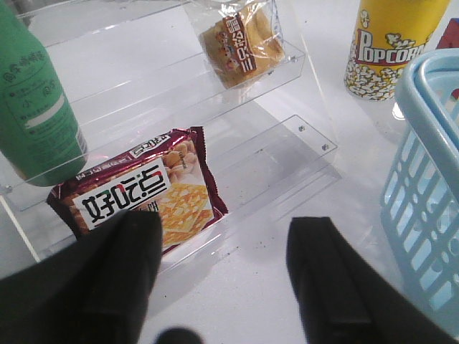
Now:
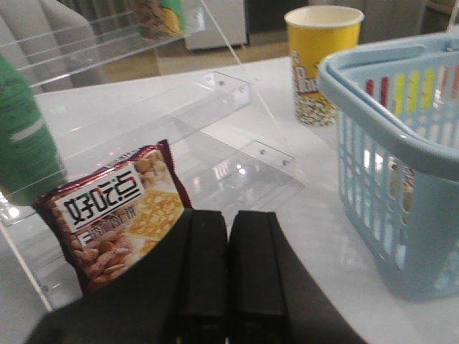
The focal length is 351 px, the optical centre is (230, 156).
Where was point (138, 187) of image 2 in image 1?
[163, 182]
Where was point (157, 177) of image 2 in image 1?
[186, 170]
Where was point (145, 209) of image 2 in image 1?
[169, 203]
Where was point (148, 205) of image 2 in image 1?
[172, 199]
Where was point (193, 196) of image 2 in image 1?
[218, 174]
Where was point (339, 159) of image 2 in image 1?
[394, 171]
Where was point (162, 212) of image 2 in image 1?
[186, 205]
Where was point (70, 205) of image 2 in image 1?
[89, 203]
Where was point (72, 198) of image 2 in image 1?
[92, 195]
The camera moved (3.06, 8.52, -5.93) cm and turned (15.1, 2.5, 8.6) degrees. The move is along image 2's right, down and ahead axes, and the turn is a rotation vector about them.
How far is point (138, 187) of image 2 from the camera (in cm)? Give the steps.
In image 1: (163, 182)
Lens distortion: small
Without the rotation = (163, 182) rotated by (-15.1, -2.5, -8.6) degrees = (155, 292)
Shift in y = 292 - 187 = 105 px
Pixels from centre = 292 - 156 = 136 px
Depth = (focal length × move down - pixels from centre × move ahead) / shift = (351 × 8.52 - 136 × (-5.93)) / 105 = (2990.52 - (-806.48)) / 105 = 3797 / 105 = 36.2 cm
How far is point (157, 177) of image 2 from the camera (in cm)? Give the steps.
In image 1: (186, 170)
Lens distortion: small
Without the rotation = (186, 170) rotated by (-15.1, -2.5, -8.6) degrees = (178, 274)
Shift in y = 274 - 177 = 97 px
Pixels from centre = 274 - 156 = 118 px
Depth = (focal length × move down - pixels from centre × move ahead) / shift = (351 × 8.52 - 118 × (-5.93)) / 97 = (2990.52 - (-699.74)) / 97 = 3690.26 / 97 = 38.0 cm
